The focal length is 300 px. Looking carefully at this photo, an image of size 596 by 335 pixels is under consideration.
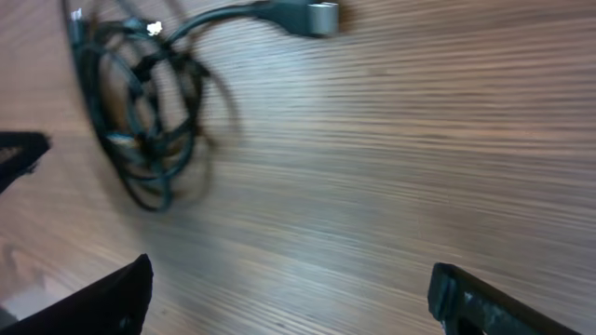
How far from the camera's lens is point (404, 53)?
14.1 centimetres

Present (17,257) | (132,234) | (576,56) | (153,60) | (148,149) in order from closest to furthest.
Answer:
1. (576,56)
2. (153,60)
3. (148,149)
4. (132,234)
5. (17,257)

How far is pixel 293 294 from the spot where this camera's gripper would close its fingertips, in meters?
0.132

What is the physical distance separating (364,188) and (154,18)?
0.632 feet

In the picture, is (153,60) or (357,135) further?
(153,60)

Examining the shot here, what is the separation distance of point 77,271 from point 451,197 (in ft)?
1.562

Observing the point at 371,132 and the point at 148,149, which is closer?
the point at 371,132

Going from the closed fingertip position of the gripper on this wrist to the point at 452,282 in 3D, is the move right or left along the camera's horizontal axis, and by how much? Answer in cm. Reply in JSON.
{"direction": "right", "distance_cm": 4.5}

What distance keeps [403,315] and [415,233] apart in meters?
0.054

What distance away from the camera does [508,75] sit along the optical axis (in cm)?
12.3

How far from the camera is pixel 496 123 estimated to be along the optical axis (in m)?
0.129

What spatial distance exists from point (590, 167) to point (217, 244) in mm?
227

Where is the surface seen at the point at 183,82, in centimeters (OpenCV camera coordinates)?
(-8.1, -6.1, 21.9)

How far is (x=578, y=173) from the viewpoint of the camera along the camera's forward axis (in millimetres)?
119

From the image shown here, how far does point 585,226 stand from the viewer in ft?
0.402

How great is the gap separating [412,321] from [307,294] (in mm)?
68

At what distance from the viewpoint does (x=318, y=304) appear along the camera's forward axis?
0.205 meters

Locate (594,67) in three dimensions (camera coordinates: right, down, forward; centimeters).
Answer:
(11.0, -3.6, 11.0)

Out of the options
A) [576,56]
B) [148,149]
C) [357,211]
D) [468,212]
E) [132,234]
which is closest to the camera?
[576,56]

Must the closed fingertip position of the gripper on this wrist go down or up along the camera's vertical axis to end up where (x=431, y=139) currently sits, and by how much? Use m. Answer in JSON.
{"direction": "up", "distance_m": 0.048}

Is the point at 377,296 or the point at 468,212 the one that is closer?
the point at 468,212

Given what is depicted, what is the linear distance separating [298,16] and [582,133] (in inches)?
5.30

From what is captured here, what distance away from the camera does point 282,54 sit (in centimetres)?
17.3

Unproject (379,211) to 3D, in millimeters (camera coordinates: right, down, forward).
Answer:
(46, 25, 166)

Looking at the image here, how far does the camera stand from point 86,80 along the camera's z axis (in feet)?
0.924

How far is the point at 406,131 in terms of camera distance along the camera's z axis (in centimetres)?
14.9

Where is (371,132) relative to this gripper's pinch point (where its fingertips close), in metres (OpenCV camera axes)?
(0.040, -0.053, 0.063)
